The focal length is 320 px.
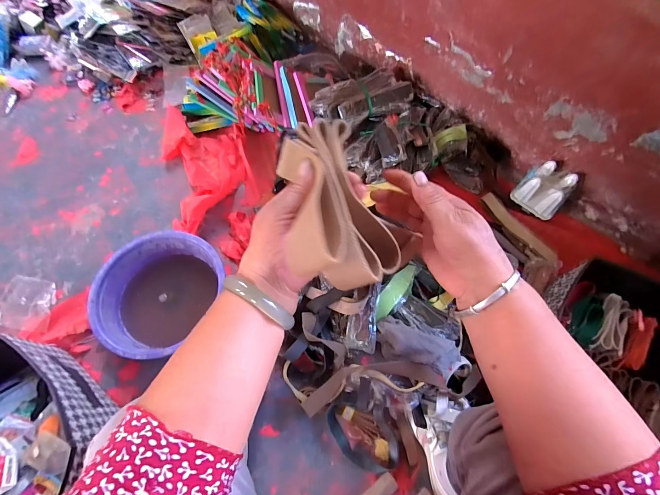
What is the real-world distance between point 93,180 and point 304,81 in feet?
2.323

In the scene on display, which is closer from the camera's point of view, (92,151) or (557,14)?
(557,14)

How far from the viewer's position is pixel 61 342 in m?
0.778

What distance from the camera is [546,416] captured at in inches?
9.89

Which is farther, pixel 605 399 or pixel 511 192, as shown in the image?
pixel 511 192

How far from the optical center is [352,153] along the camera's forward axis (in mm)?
897

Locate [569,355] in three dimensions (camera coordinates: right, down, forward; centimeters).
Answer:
(19.0, 8.6, 25.8)

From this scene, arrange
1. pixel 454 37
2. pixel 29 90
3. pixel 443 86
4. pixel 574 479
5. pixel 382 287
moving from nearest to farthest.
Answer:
pixel 574 479 → pixel 382 287 → pixel 454 37 → pixel 443 86 → pixel 29 90

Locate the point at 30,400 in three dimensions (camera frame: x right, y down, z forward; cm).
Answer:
(-61.9, 31.5, 67.0)

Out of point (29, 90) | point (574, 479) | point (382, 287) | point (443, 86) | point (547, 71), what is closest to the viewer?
point (574, 479)

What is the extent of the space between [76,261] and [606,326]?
51.75 inches

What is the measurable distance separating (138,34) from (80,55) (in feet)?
0.720

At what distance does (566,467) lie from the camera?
0.240m

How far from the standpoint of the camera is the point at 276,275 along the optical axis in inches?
11.29

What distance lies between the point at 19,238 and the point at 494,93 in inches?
54.62

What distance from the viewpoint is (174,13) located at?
3.781 feet

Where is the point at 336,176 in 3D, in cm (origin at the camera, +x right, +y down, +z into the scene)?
(0.5, -6.2, 28.4)

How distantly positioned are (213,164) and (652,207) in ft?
3.975

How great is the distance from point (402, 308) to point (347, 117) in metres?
0.567

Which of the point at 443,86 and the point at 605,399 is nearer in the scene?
the point at 605,399

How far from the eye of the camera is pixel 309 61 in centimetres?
101.6

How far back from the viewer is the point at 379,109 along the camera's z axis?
3.198ft

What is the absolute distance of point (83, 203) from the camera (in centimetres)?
95.5
